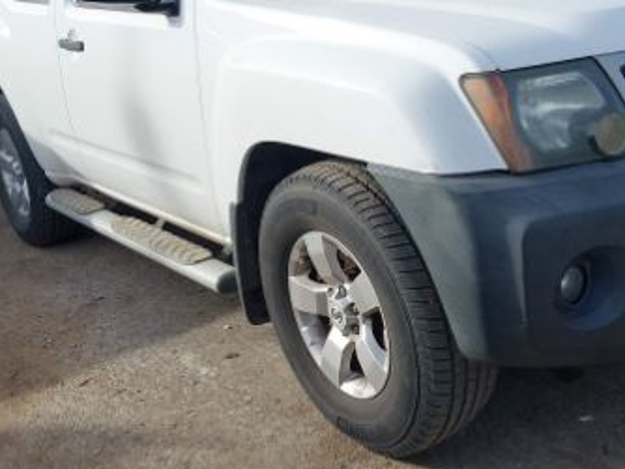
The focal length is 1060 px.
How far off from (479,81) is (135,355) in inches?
88.2

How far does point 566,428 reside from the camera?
131 inches

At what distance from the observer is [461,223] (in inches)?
101

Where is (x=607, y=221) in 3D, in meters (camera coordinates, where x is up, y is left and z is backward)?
(0.03, -0.71, -2.53)

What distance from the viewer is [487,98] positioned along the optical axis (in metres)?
2.57

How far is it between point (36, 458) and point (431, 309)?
1.58m

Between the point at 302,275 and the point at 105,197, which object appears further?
the point at 105,197

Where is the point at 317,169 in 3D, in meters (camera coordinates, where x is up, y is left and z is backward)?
(0.19, -0.01, -3.04)

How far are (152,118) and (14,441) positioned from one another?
1240mm

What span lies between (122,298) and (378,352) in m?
2.14

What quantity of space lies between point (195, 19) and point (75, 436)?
4.87 ft

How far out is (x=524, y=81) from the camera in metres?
2.59

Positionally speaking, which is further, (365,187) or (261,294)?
(261,294)

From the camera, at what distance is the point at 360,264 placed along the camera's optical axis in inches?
115

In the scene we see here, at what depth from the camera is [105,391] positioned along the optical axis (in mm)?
4039

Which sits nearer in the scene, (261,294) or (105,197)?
(261,294)

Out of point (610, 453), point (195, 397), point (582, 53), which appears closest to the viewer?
point (582, 53)

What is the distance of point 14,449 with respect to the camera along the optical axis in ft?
12.1

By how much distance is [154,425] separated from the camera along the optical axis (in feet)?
12.2

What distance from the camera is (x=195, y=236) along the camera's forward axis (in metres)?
4.53

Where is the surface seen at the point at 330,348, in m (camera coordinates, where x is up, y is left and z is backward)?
(-0.35, -0.06, -3.27)

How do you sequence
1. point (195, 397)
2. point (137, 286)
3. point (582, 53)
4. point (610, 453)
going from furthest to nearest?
point (137, 286), point (195, 397), point (610, 453), point (582, 53)

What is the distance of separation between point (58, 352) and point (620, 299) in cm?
261
